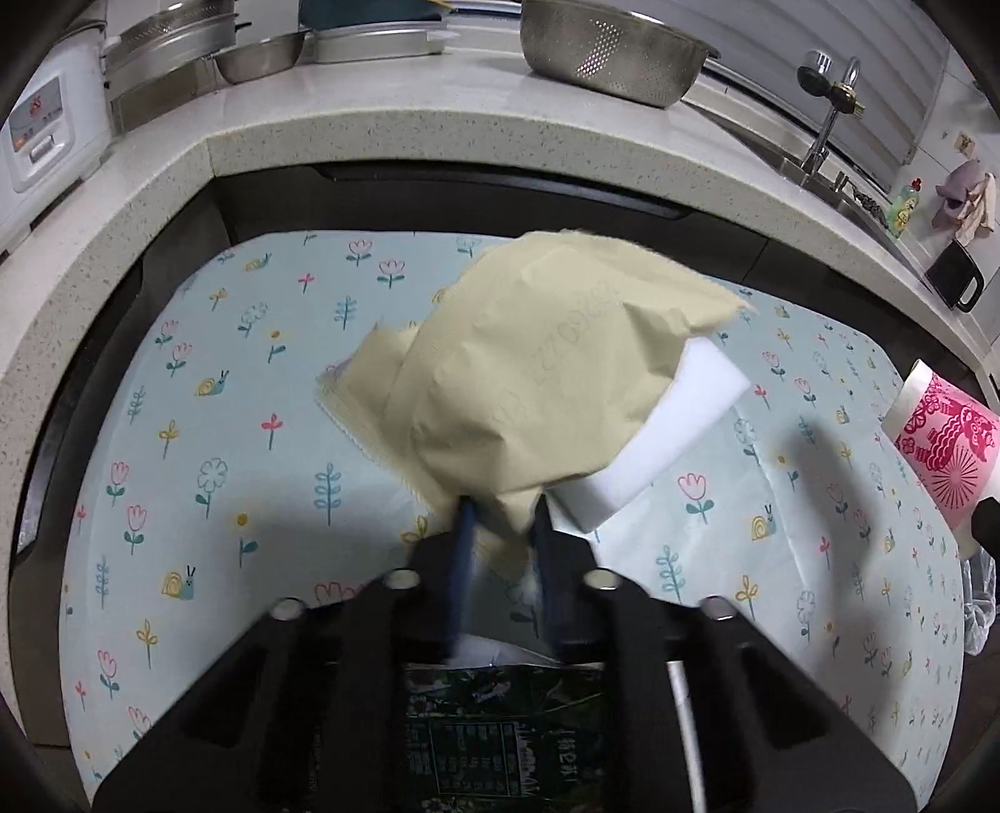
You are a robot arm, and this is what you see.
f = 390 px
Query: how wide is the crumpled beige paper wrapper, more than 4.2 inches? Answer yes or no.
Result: No.
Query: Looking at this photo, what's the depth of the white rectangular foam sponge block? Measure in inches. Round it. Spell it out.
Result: Five inches.
